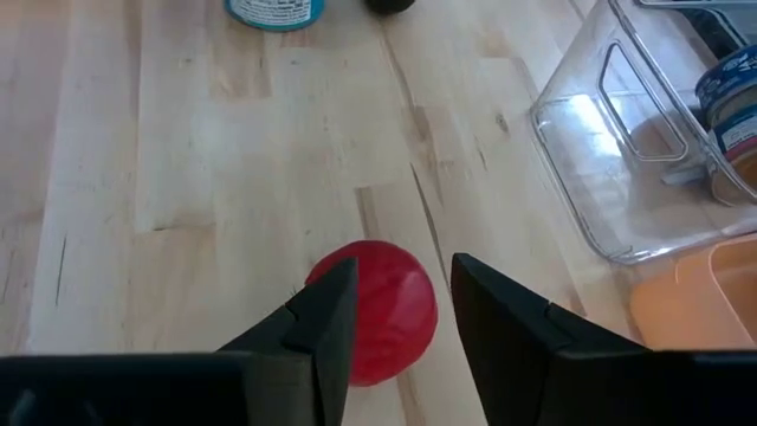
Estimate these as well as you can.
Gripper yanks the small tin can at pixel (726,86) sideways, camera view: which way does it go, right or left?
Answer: left
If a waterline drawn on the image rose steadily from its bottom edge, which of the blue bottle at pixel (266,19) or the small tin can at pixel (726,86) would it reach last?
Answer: the blue bottle
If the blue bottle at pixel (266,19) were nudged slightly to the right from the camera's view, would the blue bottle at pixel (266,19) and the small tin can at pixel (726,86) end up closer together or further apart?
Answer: closer together
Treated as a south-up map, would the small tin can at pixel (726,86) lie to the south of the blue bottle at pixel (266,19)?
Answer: no
